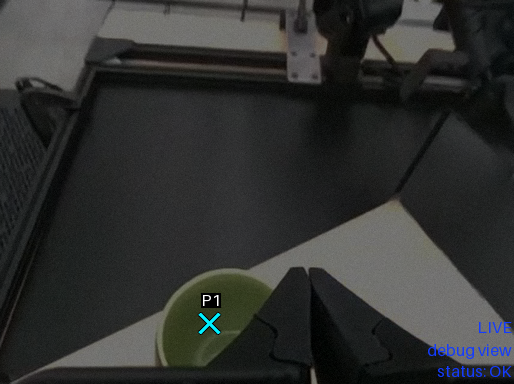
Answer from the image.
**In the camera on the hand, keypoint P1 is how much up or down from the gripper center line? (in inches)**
4.7 down

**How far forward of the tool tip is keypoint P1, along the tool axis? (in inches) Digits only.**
6.1

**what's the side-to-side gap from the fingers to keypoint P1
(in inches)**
2.3 to the left

